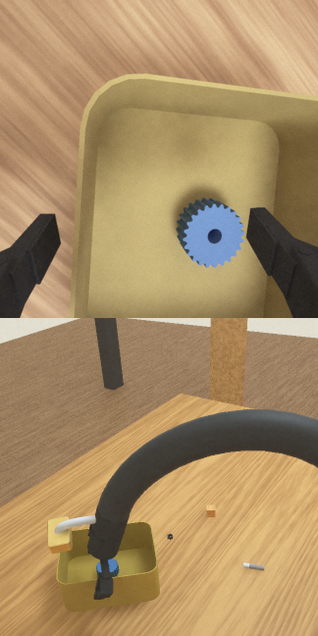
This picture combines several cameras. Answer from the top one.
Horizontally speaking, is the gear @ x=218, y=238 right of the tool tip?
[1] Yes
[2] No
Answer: 1
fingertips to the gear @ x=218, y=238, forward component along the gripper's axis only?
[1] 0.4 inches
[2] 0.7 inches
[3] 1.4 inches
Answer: 3
